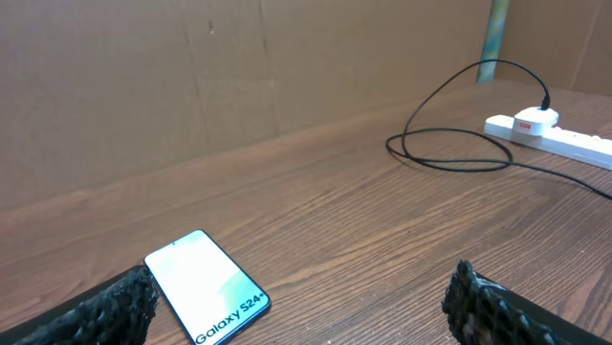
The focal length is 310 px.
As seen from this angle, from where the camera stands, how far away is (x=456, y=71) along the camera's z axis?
0.887m

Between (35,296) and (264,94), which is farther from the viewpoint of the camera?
(264,94)

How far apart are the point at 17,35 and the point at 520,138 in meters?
0.789

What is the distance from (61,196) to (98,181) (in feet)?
0.185

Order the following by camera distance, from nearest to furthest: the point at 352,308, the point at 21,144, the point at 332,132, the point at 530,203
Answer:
1. the point at 352,308
2. the point at 530,203
3. the point at 21,144
4. the point at 332,132

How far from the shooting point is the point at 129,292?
8.2 centimetres

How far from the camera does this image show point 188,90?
54.9 centimetres

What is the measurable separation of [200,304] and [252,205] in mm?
181

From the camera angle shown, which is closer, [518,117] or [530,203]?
[530,203]

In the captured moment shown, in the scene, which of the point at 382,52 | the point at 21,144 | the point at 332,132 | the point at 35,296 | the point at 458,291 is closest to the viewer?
the point at 458,291

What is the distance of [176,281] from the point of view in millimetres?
311

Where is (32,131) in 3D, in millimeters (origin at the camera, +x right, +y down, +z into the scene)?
(-409, -62, 459)

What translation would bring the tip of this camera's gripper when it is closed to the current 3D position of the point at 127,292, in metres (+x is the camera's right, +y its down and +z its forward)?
(-0.046, -0.002, -0.014)

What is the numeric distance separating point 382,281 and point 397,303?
28 mm

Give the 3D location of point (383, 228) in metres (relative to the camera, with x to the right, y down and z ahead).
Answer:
(0.096, 0.069, 0.386)

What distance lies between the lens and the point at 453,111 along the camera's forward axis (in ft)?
2.401

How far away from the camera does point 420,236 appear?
1.213 feet

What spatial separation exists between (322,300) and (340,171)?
0.836 ft

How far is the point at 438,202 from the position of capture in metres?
0.424

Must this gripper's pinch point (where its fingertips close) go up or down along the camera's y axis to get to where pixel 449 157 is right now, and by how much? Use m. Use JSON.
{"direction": "up", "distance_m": 0.061}

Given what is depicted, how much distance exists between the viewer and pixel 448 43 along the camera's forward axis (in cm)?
83.2

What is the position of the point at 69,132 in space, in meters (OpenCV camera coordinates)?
(-0.372, -0.063, 0.482)

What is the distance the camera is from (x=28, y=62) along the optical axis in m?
0.430

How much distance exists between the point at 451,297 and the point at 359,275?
235mm

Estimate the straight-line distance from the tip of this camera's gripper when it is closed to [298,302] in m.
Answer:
0.225

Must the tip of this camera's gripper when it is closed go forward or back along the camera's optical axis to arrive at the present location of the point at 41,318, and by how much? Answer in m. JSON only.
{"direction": "back", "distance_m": 0.033}

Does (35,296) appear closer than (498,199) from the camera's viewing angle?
Yes
